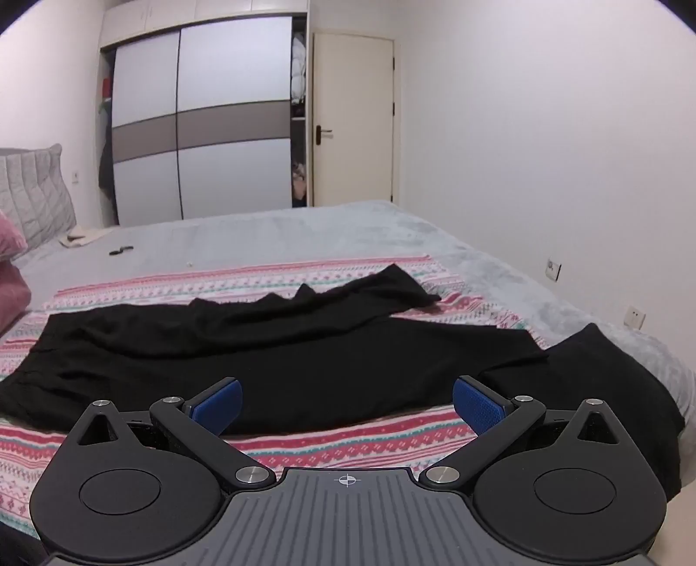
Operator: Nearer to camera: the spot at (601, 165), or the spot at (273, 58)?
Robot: The spot at (601, 165).
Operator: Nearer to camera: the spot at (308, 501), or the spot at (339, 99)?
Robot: The spot at (308, 501).
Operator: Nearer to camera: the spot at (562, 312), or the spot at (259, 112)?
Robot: The spot at (562, 312).
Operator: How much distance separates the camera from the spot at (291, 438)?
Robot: Around 33.6 centimetres.
